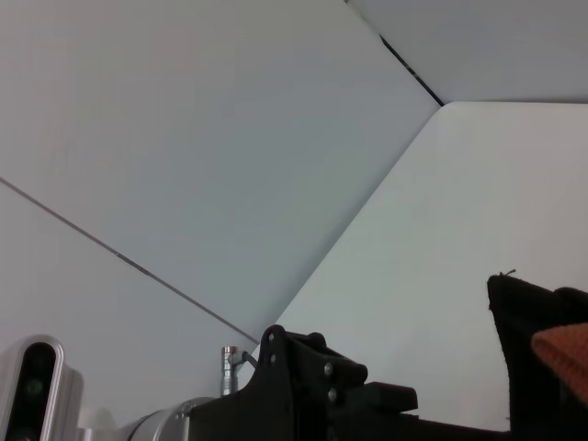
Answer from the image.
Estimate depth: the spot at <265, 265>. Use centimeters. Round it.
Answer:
69
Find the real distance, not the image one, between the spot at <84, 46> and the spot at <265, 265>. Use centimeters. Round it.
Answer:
31
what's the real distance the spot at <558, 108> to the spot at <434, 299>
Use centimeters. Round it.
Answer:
22
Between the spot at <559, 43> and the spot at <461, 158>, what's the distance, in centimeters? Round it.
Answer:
17
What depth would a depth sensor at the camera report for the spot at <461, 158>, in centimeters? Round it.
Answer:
60
